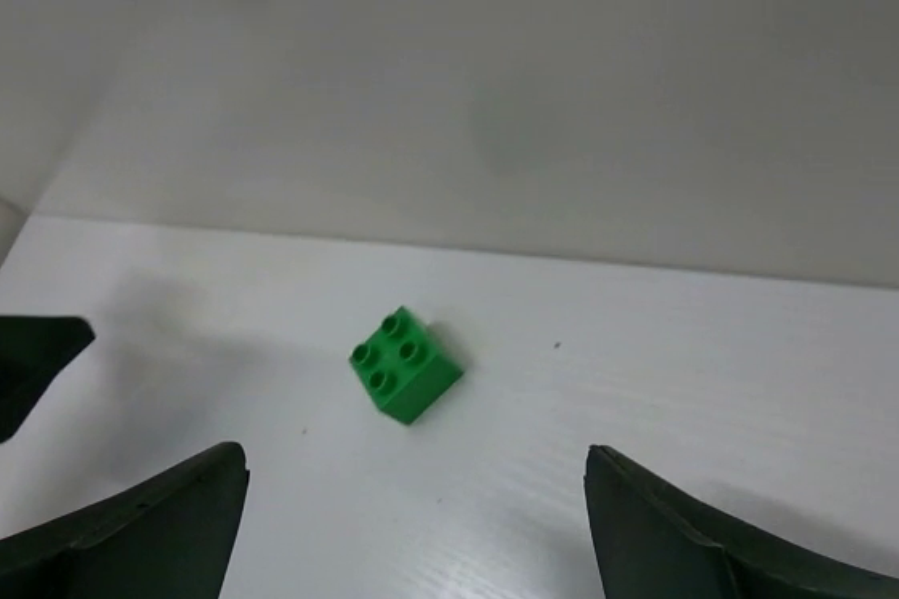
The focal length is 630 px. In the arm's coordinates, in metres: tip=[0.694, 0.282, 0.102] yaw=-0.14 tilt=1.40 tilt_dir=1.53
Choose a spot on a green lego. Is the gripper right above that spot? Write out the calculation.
Green lego: pixel (403, 367)
Where the gripper would land: (537, 528)
Error right in the image ≈ -0.039 m
Error up in the image ≈ 0.061 m
Image right, in the arm's axes = (cos(yaw), sin(yaw)) = (cos(-0.14), sin(-0.14)) = (0.990, -0.140)
Image up, in the arm's axes = (-sin(yaw), cos(yaw)) = (0.140, 0.990)
Move = error right · image right + error up · image up = -0.039 · (0.990, -0.140) + 0.061 · (0.140, 0.990) = (-0.030, 0.066) m
Goal = tip + move = (0.694, 0.282) + (-0.030, 0.066) = (0.664, 0.348) m
Distance to move = √((-0.030)² + 0.066²) = 0.072 m
Lined up (within 0.02 m)? 0.072 ≥ 0.02, so no
